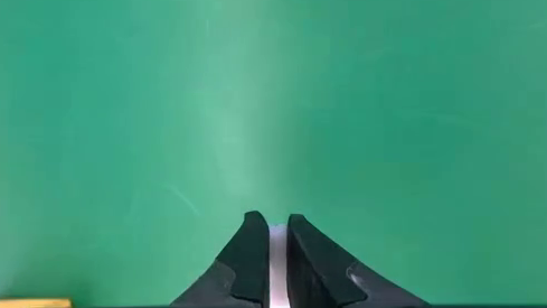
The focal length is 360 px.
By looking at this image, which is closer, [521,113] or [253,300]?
[253,300]

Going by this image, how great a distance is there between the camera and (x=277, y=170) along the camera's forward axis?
27.3 centimetres

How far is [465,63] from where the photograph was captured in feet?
0.87

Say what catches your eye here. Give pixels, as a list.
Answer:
- white trinket (276,268)

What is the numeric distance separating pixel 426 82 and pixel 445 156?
0.05 m

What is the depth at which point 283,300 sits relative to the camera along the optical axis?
0.09m

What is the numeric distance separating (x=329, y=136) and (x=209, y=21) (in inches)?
4.84

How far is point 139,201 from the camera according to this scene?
0.28 meters

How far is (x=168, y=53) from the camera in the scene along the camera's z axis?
10.79 inches

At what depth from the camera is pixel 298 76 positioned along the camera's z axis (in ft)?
0.89

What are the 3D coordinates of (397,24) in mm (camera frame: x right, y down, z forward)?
(86, -91, 265)

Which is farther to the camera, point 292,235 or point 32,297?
point 32,297

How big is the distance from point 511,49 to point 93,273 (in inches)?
13.86

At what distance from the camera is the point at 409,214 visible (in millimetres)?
270

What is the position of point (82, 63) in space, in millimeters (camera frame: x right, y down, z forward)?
(-151, -72, 277)

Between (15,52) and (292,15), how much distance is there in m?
0.22

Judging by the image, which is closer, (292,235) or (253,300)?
(253,300)

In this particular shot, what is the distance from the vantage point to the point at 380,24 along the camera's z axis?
0.27 m
